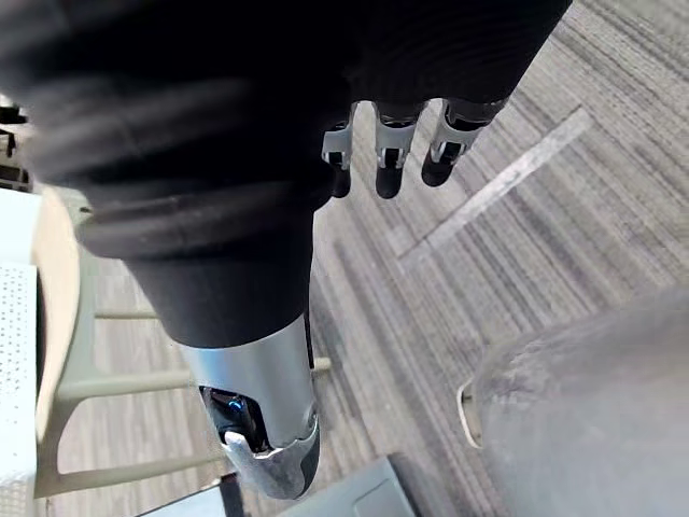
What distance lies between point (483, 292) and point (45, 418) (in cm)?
59.2

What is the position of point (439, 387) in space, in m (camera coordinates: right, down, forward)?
(0.164, 0.180, 0.507)

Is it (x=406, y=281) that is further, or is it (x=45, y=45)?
(x=406, y=281)

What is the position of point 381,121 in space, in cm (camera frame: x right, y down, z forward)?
(2.0, -6.1, 13.5)

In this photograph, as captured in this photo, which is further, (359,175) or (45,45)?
(359,175)

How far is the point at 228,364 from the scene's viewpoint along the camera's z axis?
0.212 feet

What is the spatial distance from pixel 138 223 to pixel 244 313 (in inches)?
0.90

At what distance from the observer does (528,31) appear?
0.237 feet

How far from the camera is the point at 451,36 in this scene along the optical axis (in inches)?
2.71

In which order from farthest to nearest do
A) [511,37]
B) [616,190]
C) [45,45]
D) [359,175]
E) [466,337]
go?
[359,175] → [466,337] → [616,190] → [511,37] → [45,45]

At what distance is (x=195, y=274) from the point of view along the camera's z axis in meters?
0.055

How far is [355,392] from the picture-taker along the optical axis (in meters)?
0.616

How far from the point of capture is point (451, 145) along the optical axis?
5.95 inches

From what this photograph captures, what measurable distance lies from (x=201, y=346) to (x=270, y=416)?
0.071ft

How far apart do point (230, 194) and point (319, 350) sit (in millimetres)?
672

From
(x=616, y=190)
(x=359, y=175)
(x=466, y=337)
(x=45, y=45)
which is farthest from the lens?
(x=359, y=175)

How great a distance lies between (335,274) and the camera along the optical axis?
27.25 inches

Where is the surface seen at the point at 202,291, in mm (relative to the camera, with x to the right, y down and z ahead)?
(-23, 4, 57)

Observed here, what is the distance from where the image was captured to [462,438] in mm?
474

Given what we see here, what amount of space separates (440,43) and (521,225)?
1.509 feet

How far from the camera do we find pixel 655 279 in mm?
361

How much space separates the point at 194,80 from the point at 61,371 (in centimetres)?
46.5

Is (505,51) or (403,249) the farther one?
(403,249)
